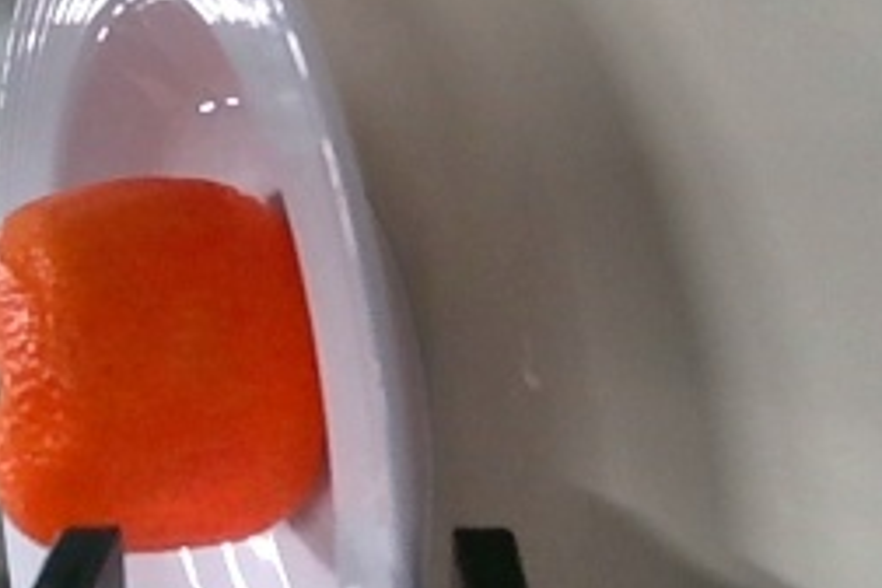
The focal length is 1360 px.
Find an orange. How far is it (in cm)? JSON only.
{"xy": [152, 365], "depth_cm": 20.7}
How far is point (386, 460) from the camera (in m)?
0.158
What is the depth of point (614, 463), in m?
0.166
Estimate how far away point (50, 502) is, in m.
0.207
